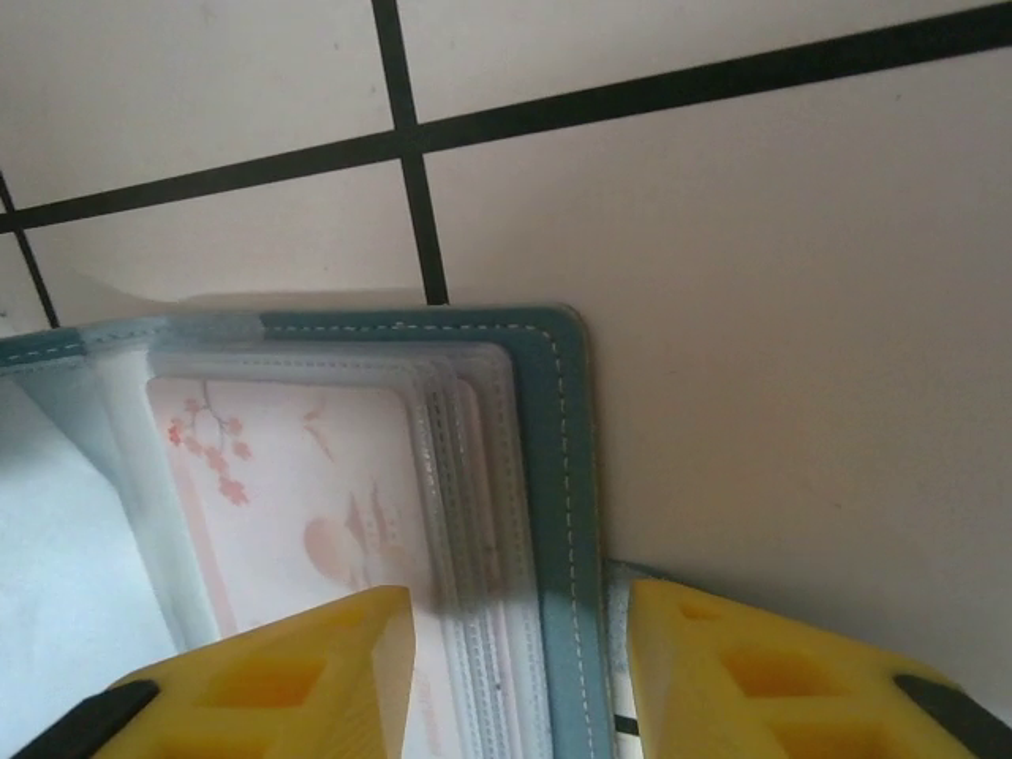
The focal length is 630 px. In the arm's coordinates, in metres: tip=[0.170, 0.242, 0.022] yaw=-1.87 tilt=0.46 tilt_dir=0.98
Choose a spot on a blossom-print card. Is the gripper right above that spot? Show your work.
Blossom-print card: pixel (302, 490)
Going straight down, the gripper lands at: (536, 591)
Offset right in the picture ≈ -0.038 m
Offset up in the picture ≈ 0.014 m
Picture right, in the arm's axes = (cos(yaw), sin(yaw)) = (cos(-1.87), sin(-1.87)) = (-0.295, -0.956)
Picture up, in the arm's axes = (-sin(yaw), cos(yaw)) = (0.956, -0.295)
Move = offset right * picture right + offset up * picture up = -0.038 * (-0.295, -0.956) + 0.014 * (0.956, -0.295) = (0.025, 0.032) m
New position = tip + move = (0.170, 0.242) + (0.025, 0.032) = (0.195, 0.274) m
Length of the move = sqrt(0.025^2 + 0.032^2) = 0.041 m
Lined up (within 0.02 m)? 0.041 >= 0.02, so no
